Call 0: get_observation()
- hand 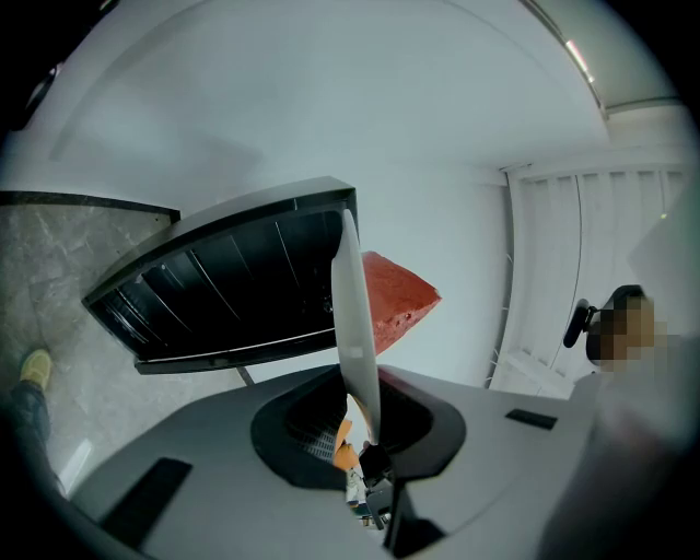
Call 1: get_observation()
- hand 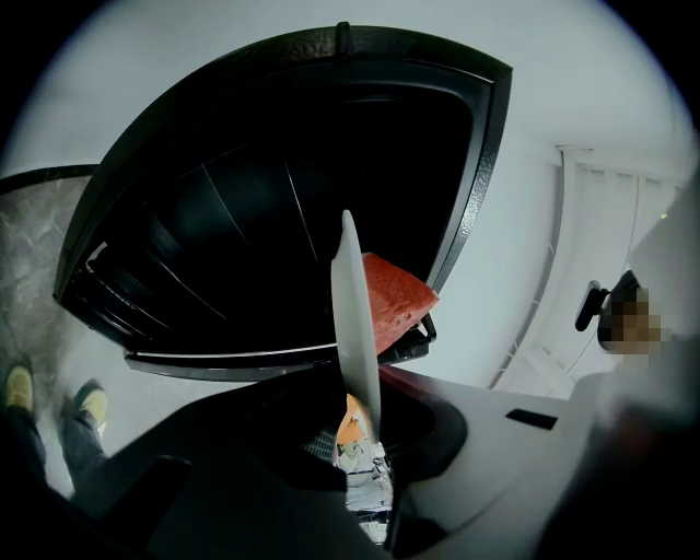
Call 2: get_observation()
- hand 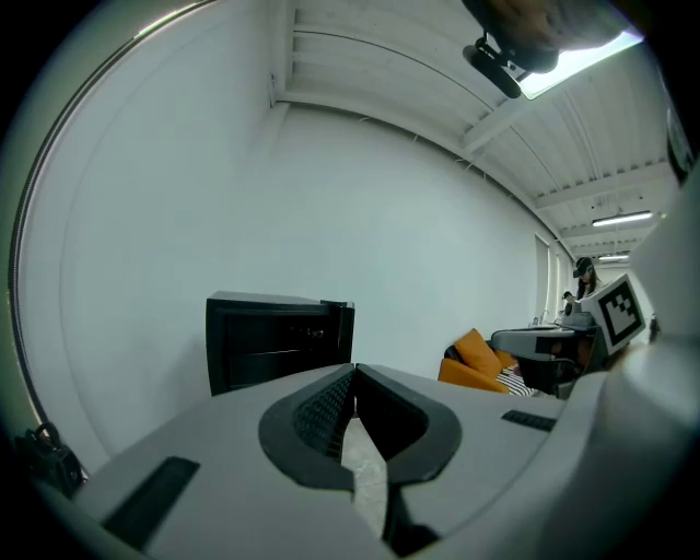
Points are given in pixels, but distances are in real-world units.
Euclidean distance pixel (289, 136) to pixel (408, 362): 2135 mm.
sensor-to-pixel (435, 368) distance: 1356 mm.
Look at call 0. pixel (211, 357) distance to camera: 427 mm.
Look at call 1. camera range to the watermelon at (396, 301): 109 mm.
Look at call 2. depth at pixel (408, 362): 1282 mm.
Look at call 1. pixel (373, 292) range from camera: 110 mm.
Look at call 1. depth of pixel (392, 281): 113 mm.
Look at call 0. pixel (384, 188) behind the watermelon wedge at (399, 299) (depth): 847 mm.
